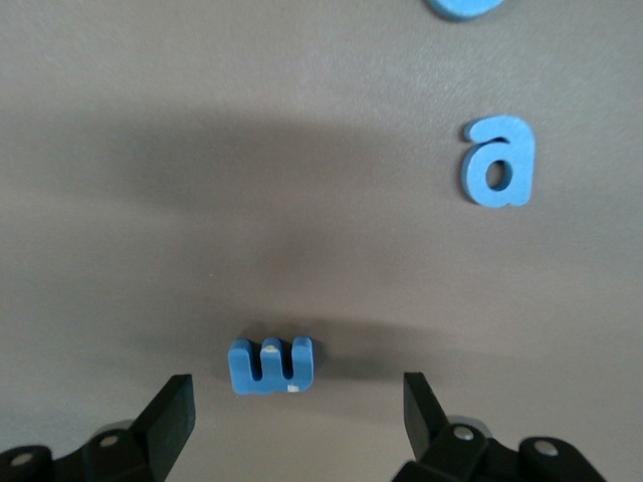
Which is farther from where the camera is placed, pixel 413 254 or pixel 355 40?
pixel 413 254

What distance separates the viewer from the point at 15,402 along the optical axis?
0.190 meters

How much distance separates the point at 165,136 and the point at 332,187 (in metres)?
0.068

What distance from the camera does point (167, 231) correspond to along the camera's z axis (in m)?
0.161

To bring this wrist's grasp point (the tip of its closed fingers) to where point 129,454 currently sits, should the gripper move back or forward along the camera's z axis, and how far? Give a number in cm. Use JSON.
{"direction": "back", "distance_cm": 6.4}

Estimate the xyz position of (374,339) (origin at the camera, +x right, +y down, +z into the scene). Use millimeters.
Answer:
(22, 43, 171)

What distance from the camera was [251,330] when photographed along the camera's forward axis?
17.2cm

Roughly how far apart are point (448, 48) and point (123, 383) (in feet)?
0.657

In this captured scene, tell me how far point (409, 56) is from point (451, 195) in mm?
53

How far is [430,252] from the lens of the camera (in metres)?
0.158

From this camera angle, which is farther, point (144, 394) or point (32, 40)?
point (144, 394)

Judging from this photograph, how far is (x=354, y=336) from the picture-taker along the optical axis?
0.171 meters

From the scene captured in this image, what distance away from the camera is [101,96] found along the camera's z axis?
0.482 feet

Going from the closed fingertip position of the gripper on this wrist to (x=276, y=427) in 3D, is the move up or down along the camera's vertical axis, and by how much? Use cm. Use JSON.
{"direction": "down", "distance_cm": 3.0}

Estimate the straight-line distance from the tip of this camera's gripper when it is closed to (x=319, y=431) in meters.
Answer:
0.040

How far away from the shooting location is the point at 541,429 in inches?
7.06

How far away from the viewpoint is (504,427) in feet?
0.591

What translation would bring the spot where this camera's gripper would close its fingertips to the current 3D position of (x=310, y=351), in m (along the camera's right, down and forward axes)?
(0.005, -0.013, 0.004)

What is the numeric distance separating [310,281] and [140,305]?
0.077 m

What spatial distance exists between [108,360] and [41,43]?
13.5 cm

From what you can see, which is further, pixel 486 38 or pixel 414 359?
pixel 414 359

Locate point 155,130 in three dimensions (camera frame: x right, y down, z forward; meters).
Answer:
(-0.065, -0.044, 0.149)

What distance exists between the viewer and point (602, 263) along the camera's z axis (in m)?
0.155

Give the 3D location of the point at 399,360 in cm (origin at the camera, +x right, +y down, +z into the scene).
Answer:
(3.4, 5.3, 17.3)

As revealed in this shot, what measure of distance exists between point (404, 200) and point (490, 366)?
85 mm
